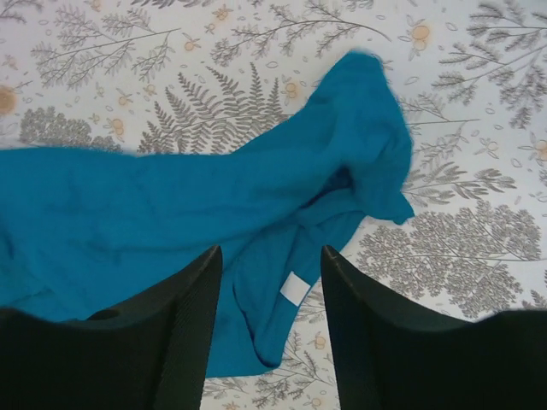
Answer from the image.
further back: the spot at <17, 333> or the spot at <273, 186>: The spot at <273, 186>.
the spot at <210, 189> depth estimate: 31.0 centimeters.
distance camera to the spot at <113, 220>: 34.0 centimeters.
